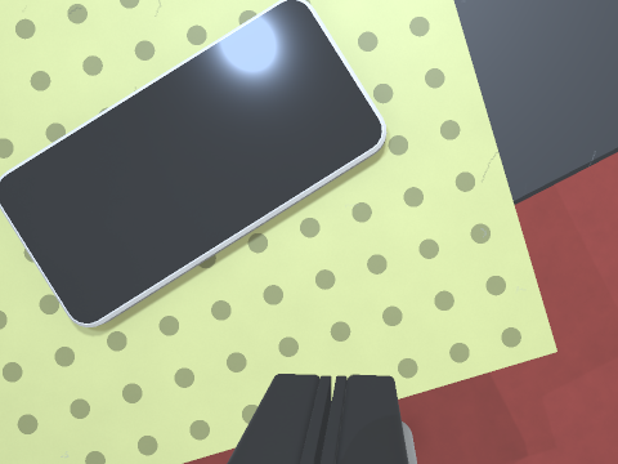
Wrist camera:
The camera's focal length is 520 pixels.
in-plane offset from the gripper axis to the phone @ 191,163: left by 7.3 centimetres, then up by 4.0 centimetres
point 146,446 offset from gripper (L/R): left by 9.6 centimetres
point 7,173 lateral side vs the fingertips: left
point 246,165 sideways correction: left by 4.9 centimetres
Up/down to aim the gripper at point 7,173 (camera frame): up
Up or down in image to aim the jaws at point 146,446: down
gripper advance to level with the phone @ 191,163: 12.7 centimetres
